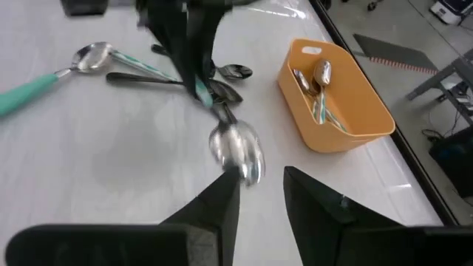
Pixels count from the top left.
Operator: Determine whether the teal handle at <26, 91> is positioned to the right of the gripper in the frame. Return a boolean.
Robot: False
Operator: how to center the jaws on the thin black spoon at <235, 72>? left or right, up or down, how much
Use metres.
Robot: 0.016 m left / 0.010 m up
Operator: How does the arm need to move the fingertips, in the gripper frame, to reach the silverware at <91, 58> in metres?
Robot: 0.204 m left / 0.039 m up / 0.230 m forward
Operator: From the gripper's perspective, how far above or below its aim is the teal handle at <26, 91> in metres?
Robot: 0.008 m up
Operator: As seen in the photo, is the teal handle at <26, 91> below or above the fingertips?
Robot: Above
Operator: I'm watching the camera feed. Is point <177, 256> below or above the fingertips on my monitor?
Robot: Below
